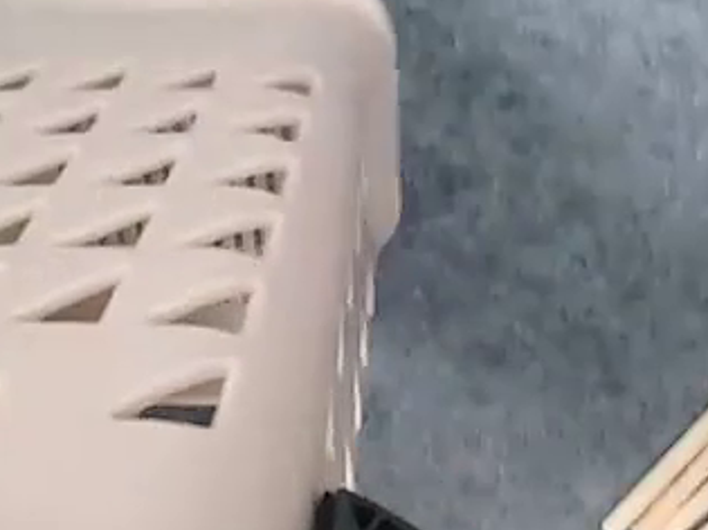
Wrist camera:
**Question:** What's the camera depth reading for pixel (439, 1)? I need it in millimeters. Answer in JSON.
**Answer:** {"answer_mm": 265}

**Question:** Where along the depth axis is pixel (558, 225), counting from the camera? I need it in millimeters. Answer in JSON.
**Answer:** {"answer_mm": 260}

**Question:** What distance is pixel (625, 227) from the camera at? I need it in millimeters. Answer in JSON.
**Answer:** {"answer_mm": 259}

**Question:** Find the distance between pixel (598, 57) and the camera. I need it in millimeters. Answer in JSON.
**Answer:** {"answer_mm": 262}

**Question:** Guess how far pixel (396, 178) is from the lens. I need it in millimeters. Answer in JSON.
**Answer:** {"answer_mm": 249}

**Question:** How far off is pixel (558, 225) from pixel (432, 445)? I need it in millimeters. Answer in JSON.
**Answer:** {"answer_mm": 64}

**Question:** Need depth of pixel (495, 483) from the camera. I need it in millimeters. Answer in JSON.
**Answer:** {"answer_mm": 256}

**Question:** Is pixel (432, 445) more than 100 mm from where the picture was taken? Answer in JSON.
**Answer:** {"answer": true}

